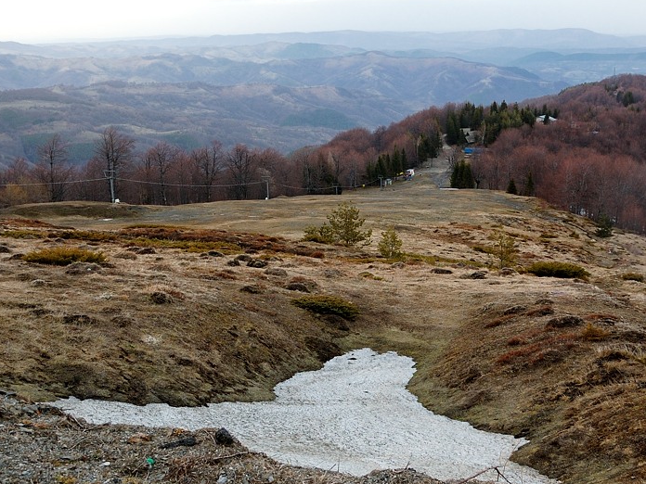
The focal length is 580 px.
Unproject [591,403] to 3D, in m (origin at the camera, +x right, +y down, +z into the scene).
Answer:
(6.07, 3.66, 12.93)

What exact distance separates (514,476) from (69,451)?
7.90 meters

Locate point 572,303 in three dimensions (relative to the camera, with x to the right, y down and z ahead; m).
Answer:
(9.95, 2.47, 22.72)

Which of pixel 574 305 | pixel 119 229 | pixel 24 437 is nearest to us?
pixel 24 437

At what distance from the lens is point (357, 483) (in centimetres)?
976

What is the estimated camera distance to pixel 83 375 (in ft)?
47.6

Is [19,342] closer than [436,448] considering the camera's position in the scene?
No

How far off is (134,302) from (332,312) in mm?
7886

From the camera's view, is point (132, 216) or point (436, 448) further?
point (132, 216)

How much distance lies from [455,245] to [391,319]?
33.7 metres

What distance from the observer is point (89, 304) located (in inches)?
745

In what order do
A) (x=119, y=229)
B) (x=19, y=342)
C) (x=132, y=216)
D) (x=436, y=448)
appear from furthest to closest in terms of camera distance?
1. (x=132, y=216)
2. (x=119, y=229)
3. (x=19, y=342)
4. (x=436, y=448)

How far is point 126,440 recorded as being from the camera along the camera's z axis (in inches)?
429

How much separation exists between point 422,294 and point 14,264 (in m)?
18.0

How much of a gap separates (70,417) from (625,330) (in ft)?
48.2

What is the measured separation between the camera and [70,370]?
1460 centimetres

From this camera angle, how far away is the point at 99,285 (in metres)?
21.7

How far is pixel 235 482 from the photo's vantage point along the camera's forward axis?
31.6 ft

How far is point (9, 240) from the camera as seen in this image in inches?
1454

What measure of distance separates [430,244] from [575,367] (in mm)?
40874

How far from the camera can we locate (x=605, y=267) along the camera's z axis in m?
53.9

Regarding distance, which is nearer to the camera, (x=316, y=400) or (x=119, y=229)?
(x=316, y=400)

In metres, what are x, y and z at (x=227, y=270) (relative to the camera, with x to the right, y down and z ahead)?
(-4.63, 1.38, 29.20)
